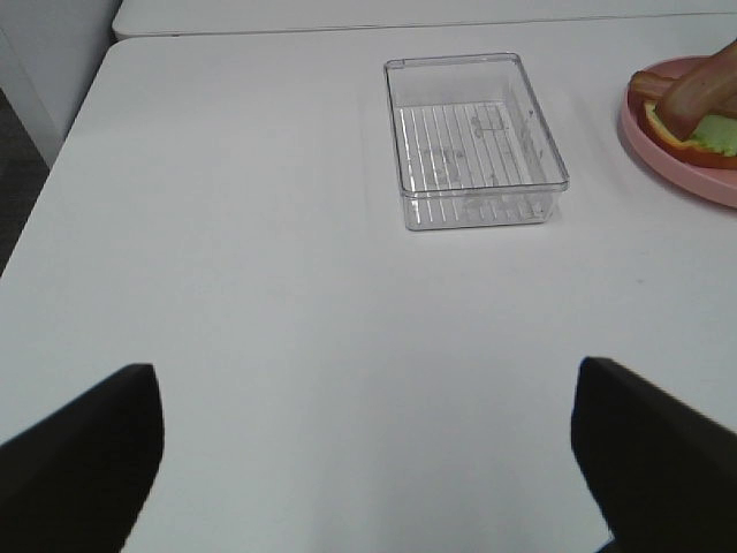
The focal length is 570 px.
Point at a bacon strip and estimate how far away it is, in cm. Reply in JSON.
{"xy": [707, 85], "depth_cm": 50.6}
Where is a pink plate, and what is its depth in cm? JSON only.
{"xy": [715, 184], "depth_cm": 47.2}
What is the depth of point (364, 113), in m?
0.59
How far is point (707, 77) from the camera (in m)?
0.51
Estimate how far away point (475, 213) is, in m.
0.48
